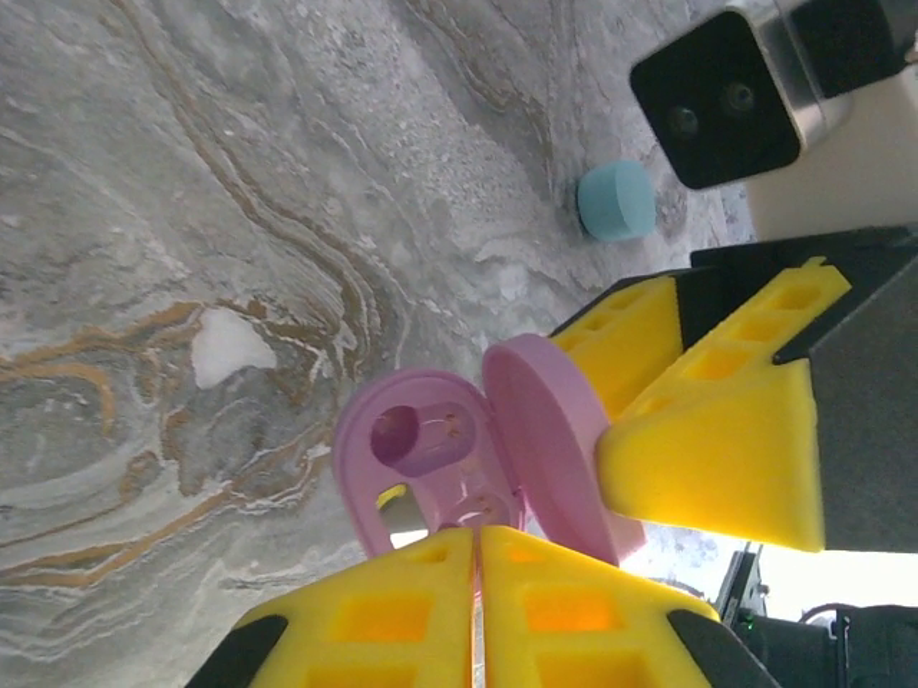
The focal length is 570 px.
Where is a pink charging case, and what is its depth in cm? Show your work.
Location: (479, 459)
Edges: (350, 514), (598, 441)
Apparent size = √((598 - 350)² + (514 - 441)²) = 259 px
True size ≈ 5.3 cm
Depth = focal length · true size / apparent size = 570 · 5.3 / 259 = 11.7 cm
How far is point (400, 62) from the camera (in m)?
0.196
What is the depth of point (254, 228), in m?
0.142
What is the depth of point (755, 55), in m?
0.131
